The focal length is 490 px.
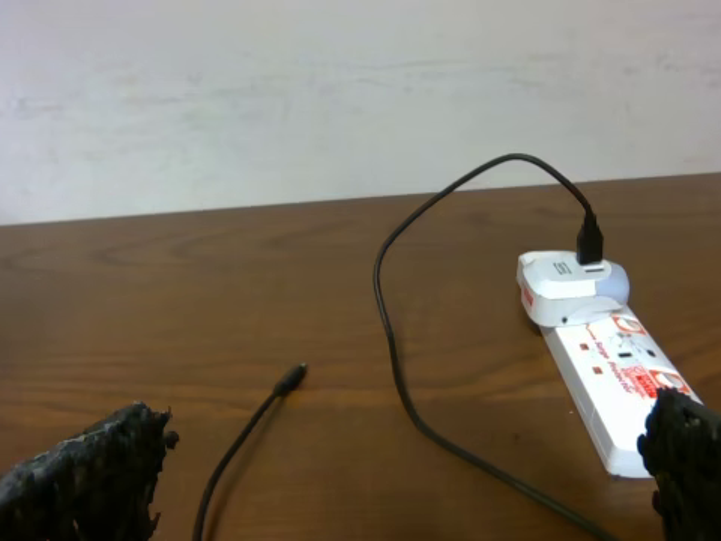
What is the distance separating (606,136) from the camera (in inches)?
22.67

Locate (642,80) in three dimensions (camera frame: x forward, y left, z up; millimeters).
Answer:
(542, -327, 221)

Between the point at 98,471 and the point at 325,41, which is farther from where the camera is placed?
the point at 325,41

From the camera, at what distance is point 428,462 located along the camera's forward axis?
0.282 meters

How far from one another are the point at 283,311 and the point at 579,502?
0.271 meters

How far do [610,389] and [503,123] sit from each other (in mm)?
385

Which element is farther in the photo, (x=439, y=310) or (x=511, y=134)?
(x=511, y=134)

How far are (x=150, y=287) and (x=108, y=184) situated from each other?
21.4 centimetres

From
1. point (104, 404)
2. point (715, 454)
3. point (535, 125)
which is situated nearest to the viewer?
point (715, 454)

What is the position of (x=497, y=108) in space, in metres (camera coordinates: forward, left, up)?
(0.565, -0.163, 0.191)

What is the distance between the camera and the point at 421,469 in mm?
278

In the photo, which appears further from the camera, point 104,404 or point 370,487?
point 104,404

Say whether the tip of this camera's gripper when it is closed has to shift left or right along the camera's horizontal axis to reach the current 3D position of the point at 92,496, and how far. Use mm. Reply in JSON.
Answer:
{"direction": "left", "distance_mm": 46}

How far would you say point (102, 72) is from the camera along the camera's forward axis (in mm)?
556

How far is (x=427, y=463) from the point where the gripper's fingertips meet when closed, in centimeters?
20.4

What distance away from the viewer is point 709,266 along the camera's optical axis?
41.8cm

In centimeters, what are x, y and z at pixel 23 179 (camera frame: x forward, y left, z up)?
(62.4, 41.5, 11.3)

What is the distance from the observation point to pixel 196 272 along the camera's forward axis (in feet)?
1.655

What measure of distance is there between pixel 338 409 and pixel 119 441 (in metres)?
0.253

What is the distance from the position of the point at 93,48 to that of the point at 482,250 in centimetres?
47.2

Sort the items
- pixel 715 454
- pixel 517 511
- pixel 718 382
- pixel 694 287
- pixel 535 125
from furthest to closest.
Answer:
pixel 535 125, pixel 694 287, pixel 718 382, pixel 517 511, pixel 715 454

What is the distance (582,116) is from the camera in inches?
22.27

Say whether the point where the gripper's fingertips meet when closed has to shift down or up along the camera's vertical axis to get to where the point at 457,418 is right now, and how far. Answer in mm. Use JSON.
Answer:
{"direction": "down", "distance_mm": 59}

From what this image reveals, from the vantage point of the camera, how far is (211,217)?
0.621 metres

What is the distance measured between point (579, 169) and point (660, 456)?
1.906ft

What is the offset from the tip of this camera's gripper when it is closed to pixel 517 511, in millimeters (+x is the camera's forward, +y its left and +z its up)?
(154, -76, -91)

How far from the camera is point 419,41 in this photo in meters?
0.531
